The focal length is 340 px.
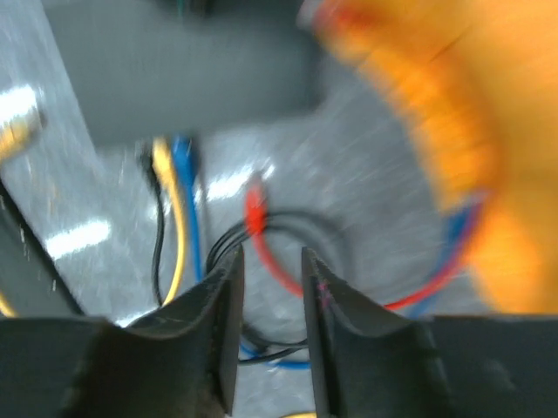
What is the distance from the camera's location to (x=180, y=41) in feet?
0.711

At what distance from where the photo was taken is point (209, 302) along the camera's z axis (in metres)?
0.094

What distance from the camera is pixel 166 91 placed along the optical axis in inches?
8.96

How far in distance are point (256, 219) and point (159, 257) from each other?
0.286ft

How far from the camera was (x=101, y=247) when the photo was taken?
301mm

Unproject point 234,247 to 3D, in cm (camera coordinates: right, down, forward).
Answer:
(-3.6, 3.2, 28.9)

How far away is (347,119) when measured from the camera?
0.813 feet

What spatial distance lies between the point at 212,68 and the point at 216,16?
0.030 meters

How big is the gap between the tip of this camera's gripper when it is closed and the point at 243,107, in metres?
0.120

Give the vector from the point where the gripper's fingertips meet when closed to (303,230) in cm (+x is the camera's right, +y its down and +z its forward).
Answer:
(2.4, -0.4, 13.0)

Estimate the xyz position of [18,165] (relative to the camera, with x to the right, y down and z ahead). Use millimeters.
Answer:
(-216, -37, 282)

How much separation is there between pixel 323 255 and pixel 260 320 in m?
0.087

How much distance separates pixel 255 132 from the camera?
0.256 meters

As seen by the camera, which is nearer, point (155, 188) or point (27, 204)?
point (155, 188)

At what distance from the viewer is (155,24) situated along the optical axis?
0.704ft

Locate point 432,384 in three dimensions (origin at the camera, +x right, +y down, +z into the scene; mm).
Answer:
(20, 23, 44)

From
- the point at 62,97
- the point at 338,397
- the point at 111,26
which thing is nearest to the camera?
the point at 338,397

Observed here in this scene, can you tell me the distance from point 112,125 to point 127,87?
1.16 inches

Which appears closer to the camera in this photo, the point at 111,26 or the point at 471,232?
the point at 111,26

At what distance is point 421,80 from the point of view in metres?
0.216

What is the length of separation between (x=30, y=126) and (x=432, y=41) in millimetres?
301

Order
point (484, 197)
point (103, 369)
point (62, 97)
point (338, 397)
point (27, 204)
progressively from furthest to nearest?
point (27, 204) > point (62, 97) > point (484, 197) > point (338, 397) > point (103, 369)

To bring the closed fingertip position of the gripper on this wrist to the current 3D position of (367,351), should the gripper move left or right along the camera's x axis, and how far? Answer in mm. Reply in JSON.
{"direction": "right", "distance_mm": 18}

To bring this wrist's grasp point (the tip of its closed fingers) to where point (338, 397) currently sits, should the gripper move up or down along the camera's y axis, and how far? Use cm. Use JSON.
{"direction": "down", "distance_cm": 2.8}

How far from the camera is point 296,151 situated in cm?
25.9

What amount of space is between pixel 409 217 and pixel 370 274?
5.9cm

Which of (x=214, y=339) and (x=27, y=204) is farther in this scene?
(x=27, y=204)
